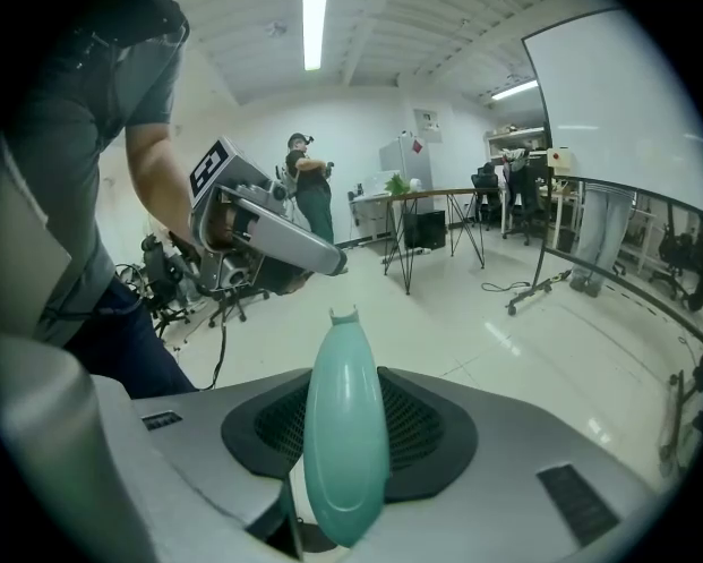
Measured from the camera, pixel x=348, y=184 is 323.0cm away.
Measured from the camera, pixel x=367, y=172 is 319.5cm away.
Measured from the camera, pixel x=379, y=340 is 126.2cm away.
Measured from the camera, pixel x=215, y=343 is 153.0cm away.
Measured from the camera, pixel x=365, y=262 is 284.0cm away.
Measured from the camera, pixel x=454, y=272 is 193.2cm away.
